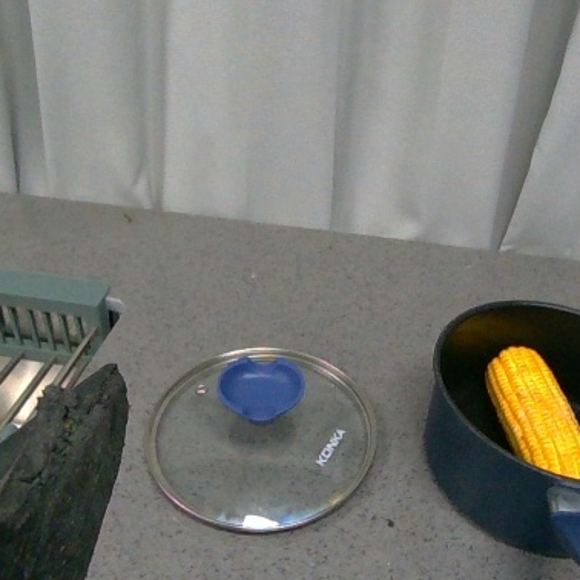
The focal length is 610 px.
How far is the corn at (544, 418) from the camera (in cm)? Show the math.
True size ≈ 4.6 cm
Edges: (508, 436), (569, 407)
Apparent size = √((569 − 508)² + (436 − 407)²) = 68 px
Distance = focal length × true size / apparent size = 610 × 4.6 / 68 = 41.3 cm
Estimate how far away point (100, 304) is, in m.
0.584
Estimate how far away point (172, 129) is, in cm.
68.2
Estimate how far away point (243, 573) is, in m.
0.367
